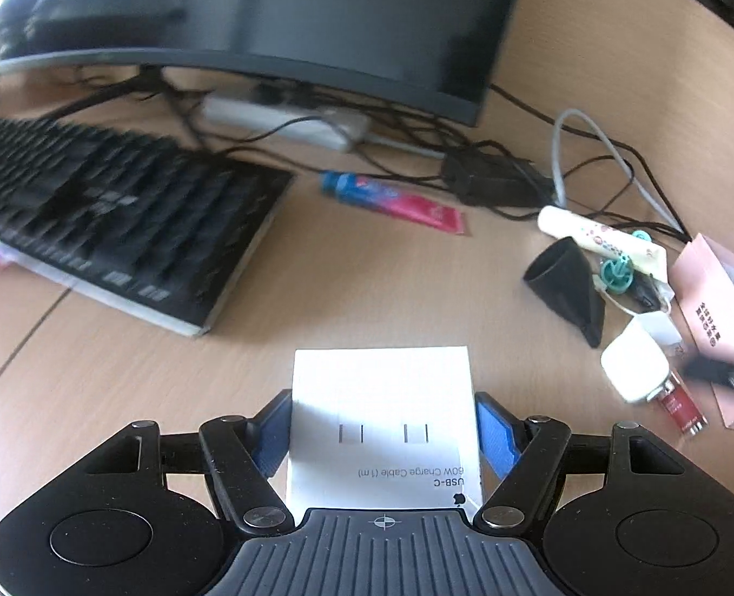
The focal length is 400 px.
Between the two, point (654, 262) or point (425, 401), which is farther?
point (654, 262)

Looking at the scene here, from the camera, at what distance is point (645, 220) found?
409 millimetres

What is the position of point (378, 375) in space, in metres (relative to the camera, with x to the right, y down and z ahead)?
(0.004, 0.025, 0.130)

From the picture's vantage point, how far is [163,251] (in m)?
0.206

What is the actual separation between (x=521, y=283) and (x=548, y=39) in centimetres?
26.3

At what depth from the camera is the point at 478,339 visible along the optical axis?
249 millimetres

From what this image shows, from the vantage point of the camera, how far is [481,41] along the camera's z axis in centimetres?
23.5

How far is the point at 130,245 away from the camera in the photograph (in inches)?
8.02

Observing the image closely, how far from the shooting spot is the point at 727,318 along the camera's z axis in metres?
0.255

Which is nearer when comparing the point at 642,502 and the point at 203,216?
the point at 642,502

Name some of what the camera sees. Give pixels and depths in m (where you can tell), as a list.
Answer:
- black keyboard (111, 226): 0.212 m
- cluttered wooden desk (392, 291): 0.266 m
- dark monitor (284, 15): 0.252 m
- white USB-C cable box (382, 421)

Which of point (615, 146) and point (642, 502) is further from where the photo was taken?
point (615, 146)

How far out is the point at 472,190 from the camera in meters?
0.355

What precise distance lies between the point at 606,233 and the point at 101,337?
0.368 meters

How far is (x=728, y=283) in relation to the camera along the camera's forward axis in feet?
0.861

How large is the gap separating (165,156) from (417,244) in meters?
0.199

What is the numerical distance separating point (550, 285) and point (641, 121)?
0.891ft

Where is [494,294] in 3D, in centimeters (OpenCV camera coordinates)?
(9.1, -0.3, 28.3)
